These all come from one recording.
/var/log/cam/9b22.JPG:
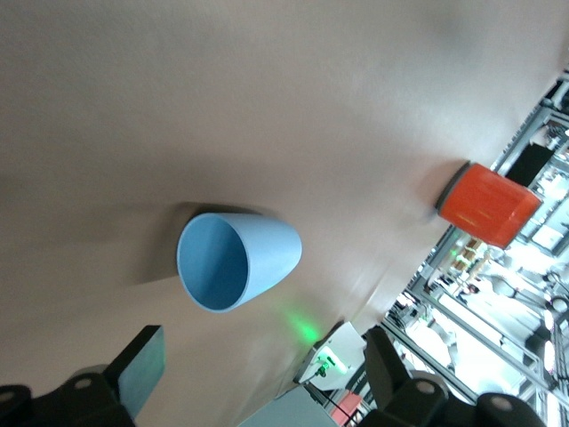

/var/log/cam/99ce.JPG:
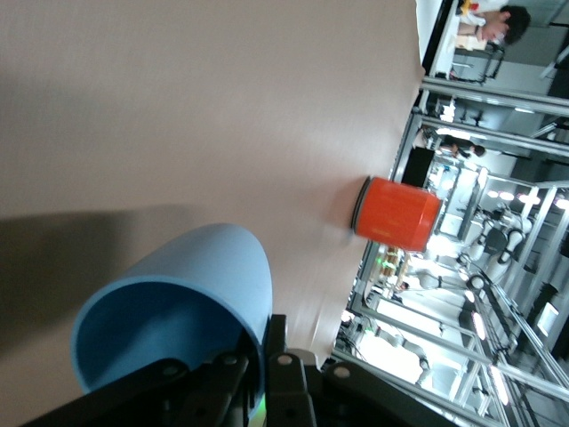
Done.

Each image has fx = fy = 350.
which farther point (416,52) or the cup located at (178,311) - point (416,52)
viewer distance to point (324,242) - 74 centimetres
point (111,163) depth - 20 centimetres
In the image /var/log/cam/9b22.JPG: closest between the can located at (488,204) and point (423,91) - point (423,91)
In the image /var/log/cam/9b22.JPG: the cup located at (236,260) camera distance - 33 centimetres
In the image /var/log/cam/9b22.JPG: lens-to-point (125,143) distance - 20 centimetres
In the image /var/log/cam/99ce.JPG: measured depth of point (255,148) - 34 centimetres
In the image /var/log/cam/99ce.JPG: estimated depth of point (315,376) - 12 centimetres
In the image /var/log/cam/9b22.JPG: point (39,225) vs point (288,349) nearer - point (39,225)
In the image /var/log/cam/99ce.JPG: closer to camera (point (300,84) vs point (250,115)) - point (250,115)
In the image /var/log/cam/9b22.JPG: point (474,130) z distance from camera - 81 centimetres
